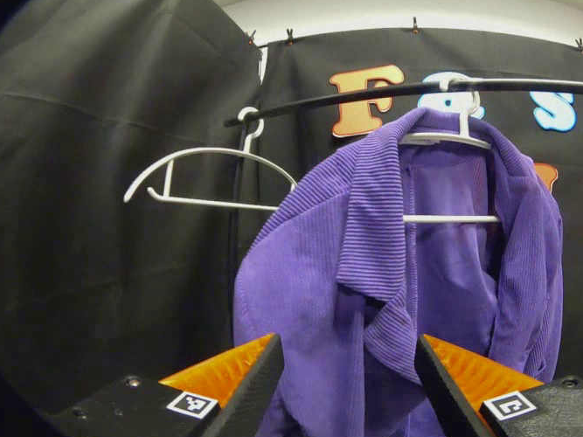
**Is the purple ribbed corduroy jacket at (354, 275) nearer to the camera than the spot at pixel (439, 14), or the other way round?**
purple ribbed corduroy jacket at (354, 275)

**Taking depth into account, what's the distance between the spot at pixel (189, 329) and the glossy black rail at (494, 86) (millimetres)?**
870

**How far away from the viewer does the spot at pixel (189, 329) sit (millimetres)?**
687

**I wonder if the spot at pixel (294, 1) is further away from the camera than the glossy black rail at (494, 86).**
Yes

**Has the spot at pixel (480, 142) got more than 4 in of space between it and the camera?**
Yes

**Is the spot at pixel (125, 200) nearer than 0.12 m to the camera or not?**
No

